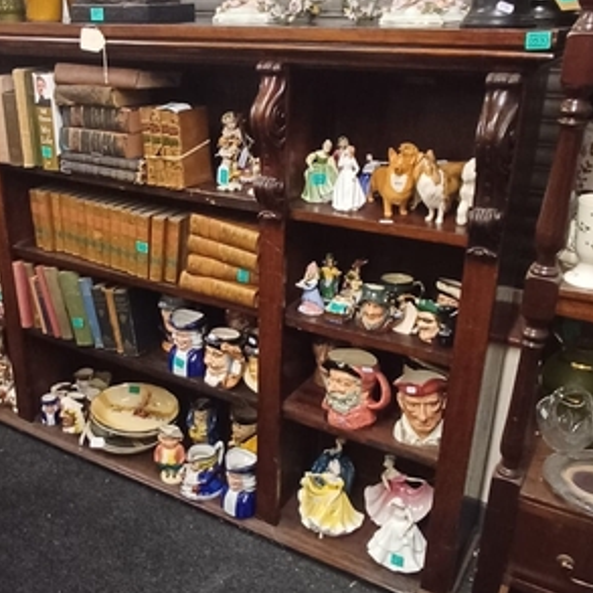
Please determine how far apart pixel column 150, row 351 and the brown leather-bound book at pixel column 114, row 75 are. Report lengths in m. Tell me briefly.
That's roughly 0.7 metres.
Which is farther from the spot the photo was taken from, pixel column 150, row 351 or the brown leather-bound book at pixel column 114, row 75? Tell me briefly.
Pixel column 150, row 351 is more distant.
Estimate how far from the lens the yellow dress figurine at pixel column 328, row 494 is. Report lengths in m. Tell me briefly.
Maybe 1.9 metres.
What is the depth value of pixel column 27, row 298, in m? Tell me briefly.
Pixel column 27, row 298 sits about 2.2 metres away.
Could you work out the distance between pixel column 69, row 300 and the yellow dress figurine at pixel column 328, row 494, in m? Tell me briefly.
I get 0.7 metres.
Let me know the depth of pixel column 69, row 300. Report lengths in m. Tell me briefly.
Around 2.1 metres.
Estimate depth: pixel column 280, row 393. Report lengths in m. Tell me briefly.
Roughly 1.8 metres from the viewpoint.
